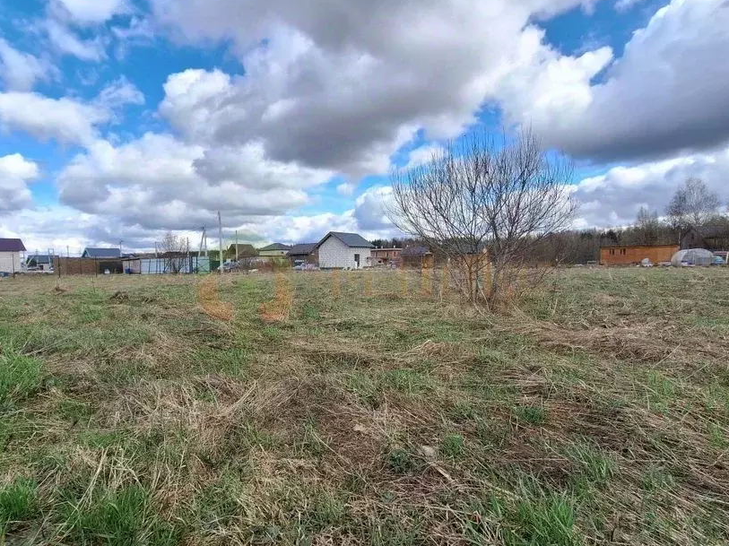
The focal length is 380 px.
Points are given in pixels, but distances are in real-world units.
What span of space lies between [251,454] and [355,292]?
1098 cm

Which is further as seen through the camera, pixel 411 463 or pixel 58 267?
pixel 58 267

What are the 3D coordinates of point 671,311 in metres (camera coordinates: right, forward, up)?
(6.44, 8.06, -0.83)

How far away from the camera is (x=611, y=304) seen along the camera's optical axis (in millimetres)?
9315

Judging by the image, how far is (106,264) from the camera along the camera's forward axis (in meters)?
49.3

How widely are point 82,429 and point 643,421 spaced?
4.28 m

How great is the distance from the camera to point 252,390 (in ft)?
11.9

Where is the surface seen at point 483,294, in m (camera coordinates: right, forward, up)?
(2.93, 9.36, -0.56)

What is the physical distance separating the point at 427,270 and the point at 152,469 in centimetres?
1103

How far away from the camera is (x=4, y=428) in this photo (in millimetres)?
2759

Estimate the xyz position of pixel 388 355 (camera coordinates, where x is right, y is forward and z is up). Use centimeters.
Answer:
(32, 497, -110)

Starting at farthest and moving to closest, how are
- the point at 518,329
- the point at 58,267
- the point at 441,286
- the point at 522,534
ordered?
1. the point at 58,267
2. the point at 441,286
3. the point at 518,329
4. the point at 522,534

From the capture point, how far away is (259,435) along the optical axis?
277cm

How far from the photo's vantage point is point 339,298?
1171 cm

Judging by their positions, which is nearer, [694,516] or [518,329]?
[694,516]

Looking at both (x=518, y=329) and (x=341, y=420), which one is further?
(x=518, y=329)

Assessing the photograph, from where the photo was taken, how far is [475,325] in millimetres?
7026

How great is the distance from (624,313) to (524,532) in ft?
25.8

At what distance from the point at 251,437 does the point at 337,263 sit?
172 feet

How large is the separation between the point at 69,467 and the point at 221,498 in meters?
1.02

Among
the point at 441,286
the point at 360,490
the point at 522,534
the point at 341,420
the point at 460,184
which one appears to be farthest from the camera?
the point at 441,286

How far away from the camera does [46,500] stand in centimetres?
197

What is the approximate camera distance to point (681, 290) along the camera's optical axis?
39.2 ft
